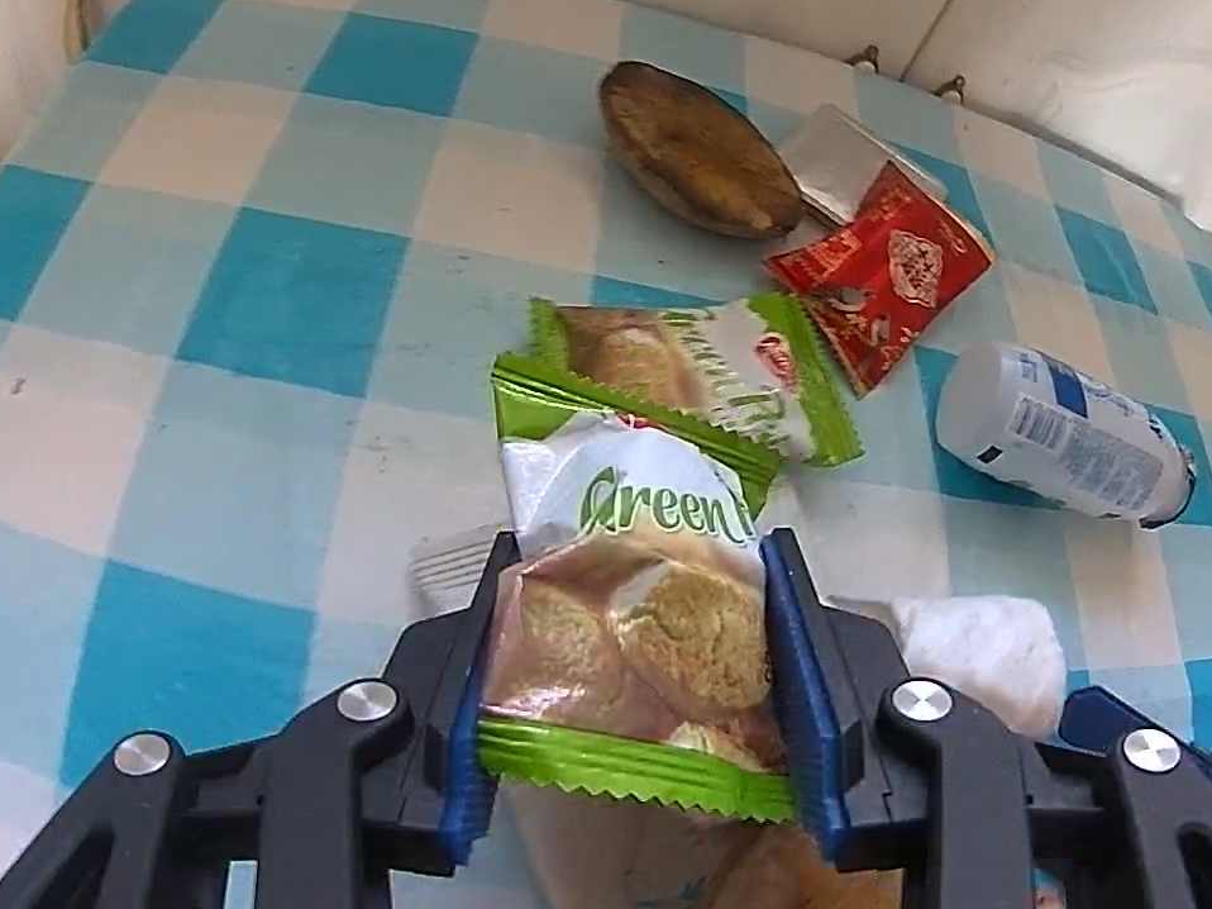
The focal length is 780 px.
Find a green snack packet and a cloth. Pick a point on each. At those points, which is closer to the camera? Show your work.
Green snack packet: pixel (626, 677), depth ≈ 8.8 cm
Cloth: pixel (184, 396), depth ≈ 17.4 cm
Comparison: 8.8 < 17.4
Closer: green snack packet
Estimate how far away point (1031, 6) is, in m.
0.318
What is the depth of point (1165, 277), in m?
0.343
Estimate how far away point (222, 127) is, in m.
0.224
